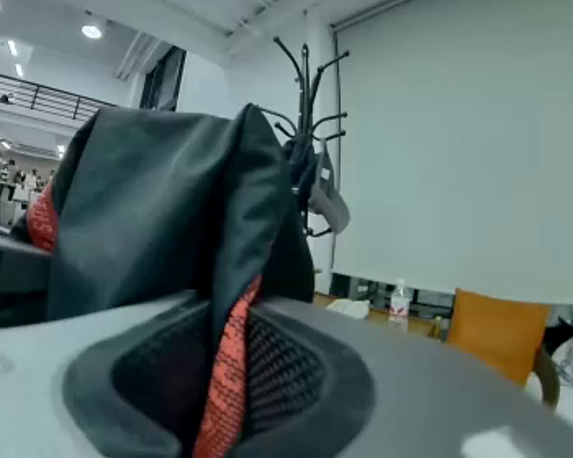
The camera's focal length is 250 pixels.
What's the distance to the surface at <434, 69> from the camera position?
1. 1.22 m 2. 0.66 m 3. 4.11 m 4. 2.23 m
1.
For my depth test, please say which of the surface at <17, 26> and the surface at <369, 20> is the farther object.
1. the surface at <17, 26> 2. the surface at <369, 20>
1.
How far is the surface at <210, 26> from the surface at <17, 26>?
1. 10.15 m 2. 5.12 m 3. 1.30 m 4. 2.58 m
2.
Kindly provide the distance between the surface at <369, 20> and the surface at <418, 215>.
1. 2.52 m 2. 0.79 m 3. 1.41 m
3.
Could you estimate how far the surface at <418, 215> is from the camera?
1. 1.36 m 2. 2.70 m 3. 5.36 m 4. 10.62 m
1.
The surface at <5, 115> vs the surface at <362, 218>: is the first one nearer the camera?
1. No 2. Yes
1.
